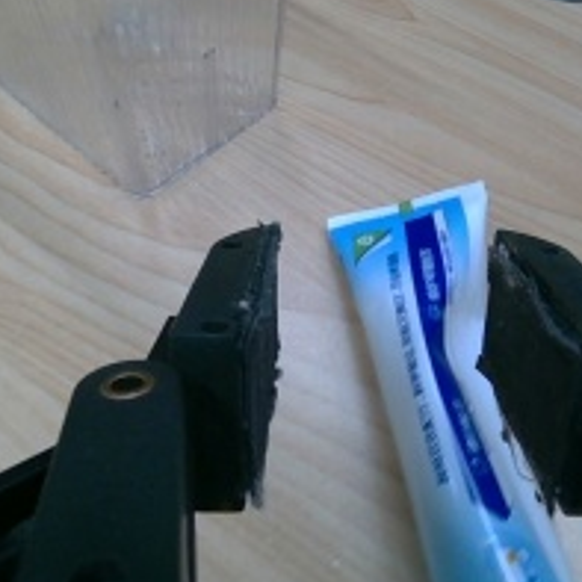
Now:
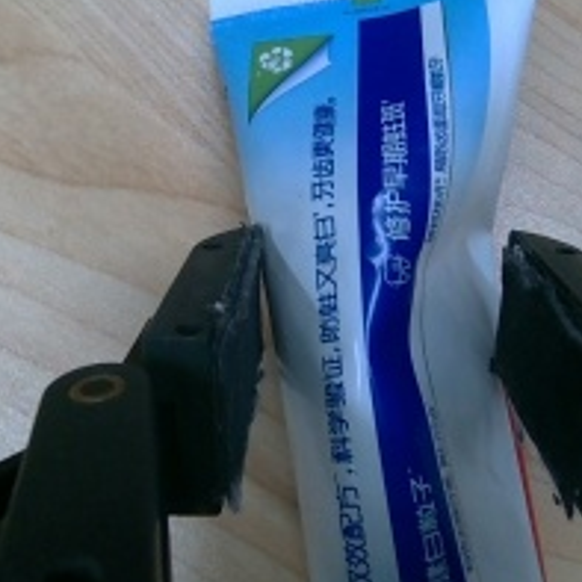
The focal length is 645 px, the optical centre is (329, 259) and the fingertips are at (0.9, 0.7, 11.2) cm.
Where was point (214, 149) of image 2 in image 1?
[329, 288]
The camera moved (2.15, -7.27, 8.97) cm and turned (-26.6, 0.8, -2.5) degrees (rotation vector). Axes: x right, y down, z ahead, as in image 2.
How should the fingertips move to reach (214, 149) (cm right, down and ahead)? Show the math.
Match in image 1: (329, 288)
Lens distortion: small
Without the rotation = (329, 288) rotated by (26.6, -0.8, 2.5) degrees = (325, -29)
Shift in y = -29 - 149 = -178 px
Pixels from centre = -29 - 259 = -288 px
Depth = (focal length * move down - pixels from centre * move ahead) / shift = (645 * (-7.27) - (-288) * 8.97) / (-178) = (-4689.15 - (-2583.36)) / (-178) = -2105.79 / (-178) = 11.8 cm
Right of the camera = (x - centre x) * depth / focal length = (214 - 329) * 11.8 / 645 = -2.1 cm
Down from the camera = (y - centre y) * depth / focal length = (149 - 259) * 11.8 / 645 = -2.0 cm
Offset = (right, down, depth) - fingertips = (-2.1, -2.0, 11.8) - (0.9, 0.7, 11.2) = (-3.0, -2.7, 0.6) cm
Between the fingers? no
